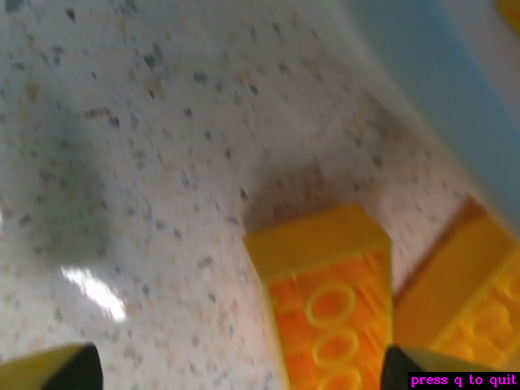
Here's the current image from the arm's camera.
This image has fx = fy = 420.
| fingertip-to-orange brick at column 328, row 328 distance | 28mm. |
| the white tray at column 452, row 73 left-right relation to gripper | Right. |
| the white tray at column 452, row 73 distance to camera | 101mm. |
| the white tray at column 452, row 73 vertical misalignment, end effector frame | 57mm up. |
